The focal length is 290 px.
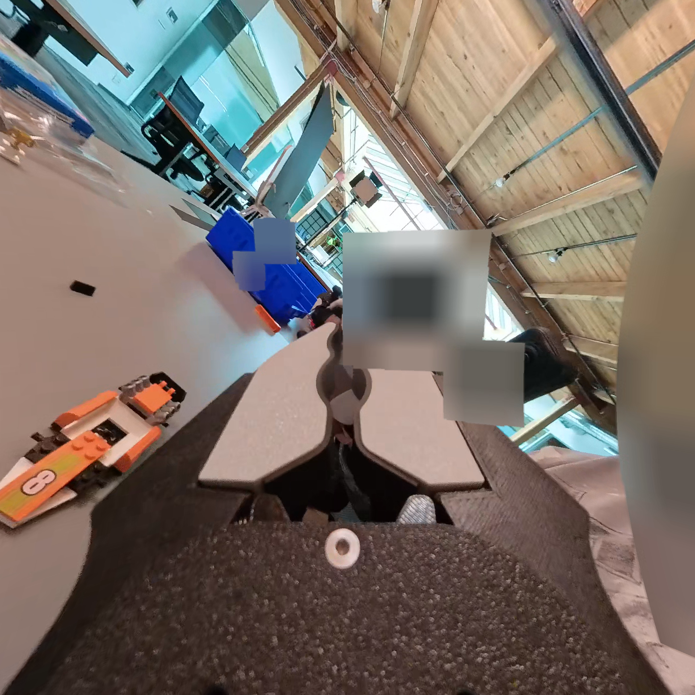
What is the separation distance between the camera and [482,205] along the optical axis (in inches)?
189.16

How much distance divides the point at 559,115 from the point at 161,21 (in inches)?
218.69

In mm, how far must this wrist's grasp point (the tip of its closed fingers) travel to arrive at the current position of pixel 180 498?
99

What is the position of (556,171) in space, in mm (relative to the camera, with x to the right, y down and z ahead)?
(2301, -1942, 3209)

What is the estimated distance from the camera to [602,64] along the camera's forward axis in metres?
1.86

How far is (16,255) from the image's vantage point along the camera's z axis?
23.3 centimetres

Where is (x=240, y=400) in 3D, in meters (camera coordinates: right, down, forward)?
(-0.031, 0.015, 0.084)

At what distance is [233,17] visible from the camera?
4.59 metres

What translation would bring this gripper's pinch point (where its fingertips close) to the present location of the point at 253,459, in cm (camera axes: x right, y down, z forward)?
(-2.0, 3.5, -7.6)

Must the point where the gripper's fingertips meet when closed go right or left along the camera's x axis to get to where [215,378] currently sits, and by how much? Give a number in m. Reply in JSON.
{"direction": "left", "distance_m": 0.151}

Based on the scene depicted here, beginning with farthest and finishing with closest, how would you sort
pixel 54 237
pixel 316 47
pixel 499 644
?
pixel 316 47
pixel 54 237
pixel 499 644

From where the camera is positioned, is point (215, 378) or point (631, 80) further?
point (631, 80)

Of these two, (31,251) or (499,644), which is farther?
(31,251)

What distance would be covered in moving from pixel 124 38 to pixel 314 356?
22.068 feet

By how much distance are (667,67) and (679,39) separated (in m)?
0.13

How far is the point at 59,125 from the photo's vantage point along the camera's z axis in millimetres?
418

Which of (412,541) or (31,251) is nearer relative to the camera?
(412,541)

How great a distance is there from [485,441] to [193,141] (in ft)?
11.98

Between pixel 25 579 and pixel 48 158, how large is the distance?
0.49 metres

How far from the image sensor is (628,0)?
1887mm

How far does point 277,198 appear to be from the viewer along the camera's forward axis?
110.0cm

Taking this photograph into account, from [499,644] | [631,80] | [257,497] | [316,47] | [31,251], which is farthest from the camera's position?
[316,47]

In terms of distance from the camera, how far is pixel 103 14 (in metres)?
3.78

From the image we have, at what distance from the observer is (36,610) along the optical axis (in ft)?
0.39

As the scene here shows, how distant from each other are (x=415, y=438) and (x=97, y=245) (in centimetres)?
41.8

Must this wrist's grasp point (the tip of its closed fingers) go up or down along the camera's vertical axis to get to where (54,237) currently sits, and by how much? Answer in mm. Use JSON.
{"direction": "up", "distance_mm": 97}

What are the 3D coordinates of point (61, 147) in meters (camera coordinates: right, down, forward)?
(-0.385, -0.270, 0.393)
